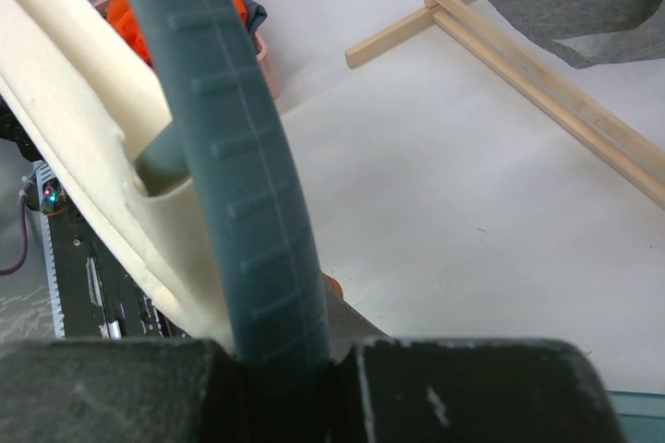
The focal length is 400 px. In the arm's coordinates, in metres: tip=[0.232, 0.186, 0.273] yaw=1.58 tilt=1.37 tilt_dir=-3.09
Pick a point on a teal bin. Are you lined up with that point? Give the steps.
Teal bin: pixel (657, 415)
Going straight down, the gripper lands at: (295, 267)
Error right in the picture ≈ 0.188 m
Error up in the picture ≈ -0.048 m
Picture right, in the arm's axes = (cos(yaw), sin(yaw)) = (cos(1.58), sin(1.58)) = (-0.009, 1.000)
Picture up, in the arm's axes = (-sin(yaw), cos(yaw)) = (-1.000, -0.009)
Move = error right × picture right + error up × picture up = 0.188 × (-0.009, 1.000) + (-0.048) × (-1.000, -0.009) = (0.046, 0.188) m
New position = tip + move = (0.232, 0.186) + (0.046, 0.188) = (0.278, 0.374) m
Distance to move = √(0.046² + 0.188²) = 0.194 m
Lined up (within 0.02 m)? 0.194 ≥ 0.02, so no
